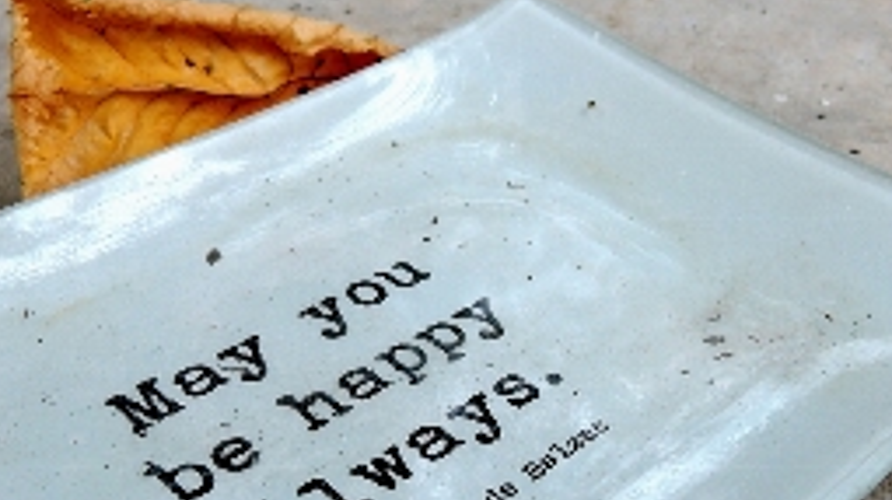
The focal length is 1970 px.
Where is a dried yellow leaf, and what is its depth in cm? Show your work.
Position in the image: (152, 75)
Edges: (12, 96), (383, 40)
Span in pixels = √((383 - 12)² + (96 - 40)²) = 375 px
True span ≈ 4.1 cm
Distance = focal length · true span / span in pixels = 1970 · 4.1 / 375 = 21.5 cm
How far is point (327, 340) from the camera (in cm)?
18.7
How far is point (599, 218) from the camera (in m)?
0.205
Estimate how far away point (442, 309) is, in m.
0.192
